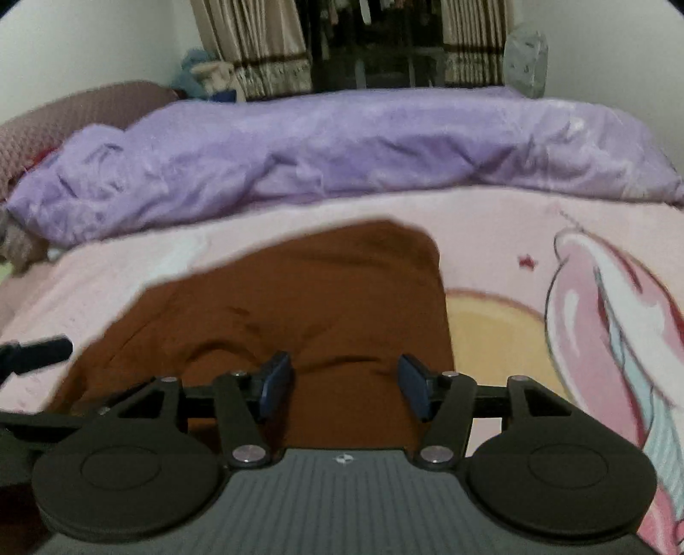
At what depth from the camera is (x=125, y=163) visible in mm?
674

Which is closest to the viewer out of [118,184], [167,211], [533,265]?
[533,265]

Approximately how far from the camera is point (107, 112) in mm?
1091

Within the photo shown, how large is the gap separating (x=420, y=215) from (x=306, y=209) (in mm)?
165

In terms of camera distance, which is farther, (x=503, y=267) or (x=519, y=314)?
(x=503, y=267)

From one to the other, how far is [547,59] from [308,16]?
2.019 metres

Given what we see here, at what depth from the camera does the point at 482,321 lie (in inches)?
9.84

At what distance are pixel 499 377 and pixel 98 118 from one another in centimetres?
177.0

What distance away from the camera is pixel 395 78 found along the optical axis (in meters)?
2.620

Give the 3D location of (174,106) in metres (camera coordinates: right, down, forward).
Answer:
(-0.878, -0.914, 1.277)

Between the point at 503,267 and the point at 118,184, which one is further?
the point at 118,184

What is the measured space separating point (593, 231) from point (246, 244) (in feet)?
1.524

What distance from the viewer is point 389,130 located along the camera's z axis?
19.60 inches

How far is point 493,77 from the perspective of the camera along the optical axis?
5.778 feet

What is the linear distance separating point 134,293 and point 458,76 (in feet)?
7.753

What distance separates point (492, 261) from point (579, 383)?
16.0 centimetres

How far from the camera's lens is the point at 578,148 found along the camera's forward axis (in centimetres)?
46.5

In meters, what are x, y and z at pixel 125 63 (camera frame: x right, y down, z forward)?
(-1.441, -1.450, 1.313)

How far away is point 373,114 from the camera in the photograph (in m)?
0.597

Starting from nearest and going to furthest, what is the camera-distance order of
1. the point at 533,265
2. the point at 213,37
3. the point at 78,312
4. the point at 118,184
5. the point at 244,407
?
1. the point at 244,407
2. the point at 533,265
3. the point at 78,312
4. the point at 118,184
5. the point at 213,37

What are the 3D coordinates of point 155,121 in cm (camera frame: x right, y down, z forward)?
(-84.0, -72.7, 109.3)

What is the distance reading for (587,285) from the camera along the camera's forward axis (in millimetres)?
256
